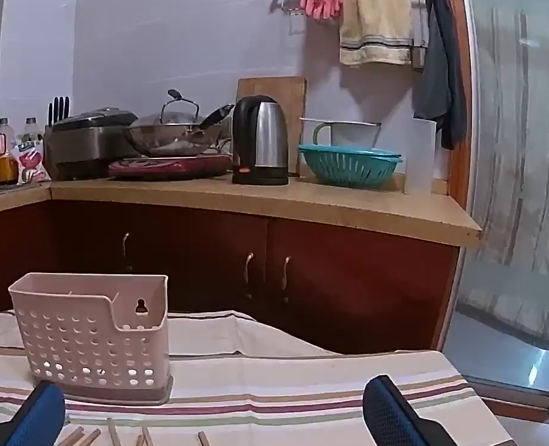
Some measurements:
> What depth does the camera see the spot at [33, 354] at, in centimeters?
The depth is 35.0 cm.
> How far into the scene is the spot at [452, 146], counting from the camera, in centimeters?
Its depth is about 101.6 cm.
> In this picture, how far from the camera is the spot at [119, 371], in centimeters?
Maybe 36.2 cm.
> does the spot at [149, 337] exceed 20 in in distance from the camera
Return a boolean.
False
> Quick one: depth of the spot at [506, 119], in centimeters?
Somewhere near 120.0 cm.
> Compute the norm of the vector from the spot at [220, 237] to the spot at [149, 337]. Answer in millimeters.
It comes to 442 mm.
